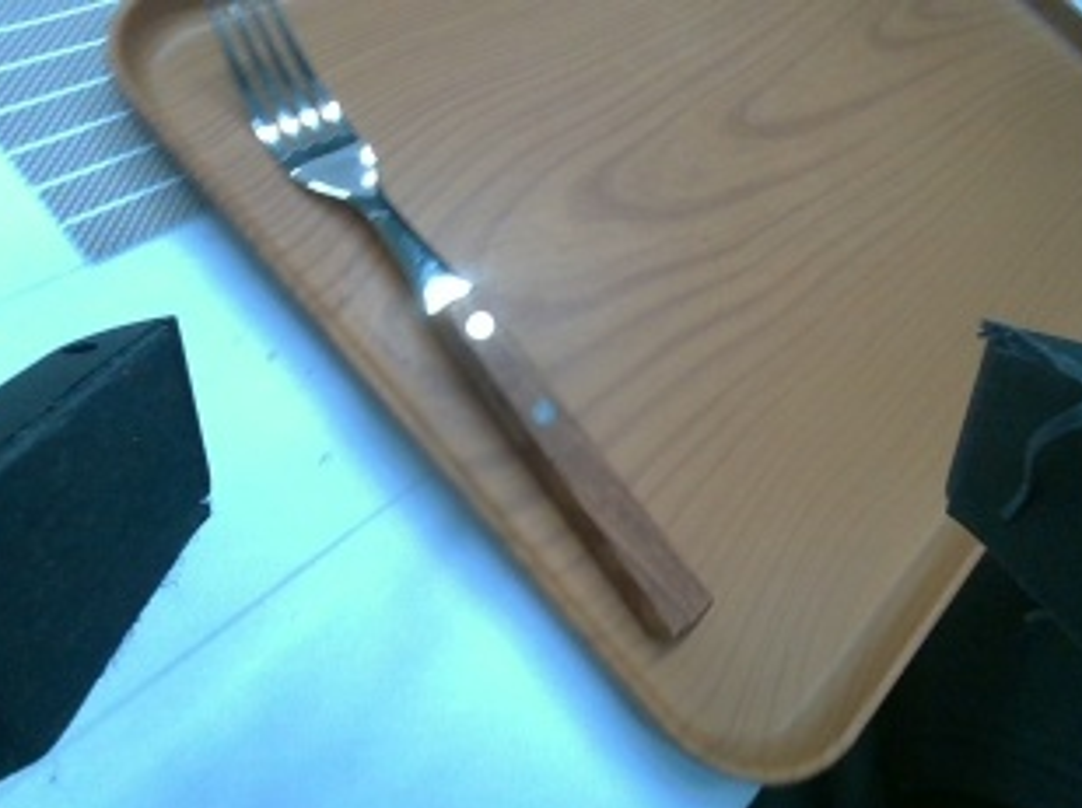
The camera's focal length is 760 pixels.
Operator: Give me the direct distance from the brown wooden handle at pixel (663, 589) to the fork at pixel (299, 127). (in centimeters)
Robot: 15.9
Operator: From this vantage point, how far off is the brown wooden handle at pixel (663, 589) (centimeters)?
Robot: 18.8
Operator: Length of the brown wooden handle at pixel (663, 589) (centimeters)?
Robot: 10.1
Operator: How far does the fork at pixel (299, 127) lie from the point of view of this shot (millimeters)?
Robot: 211
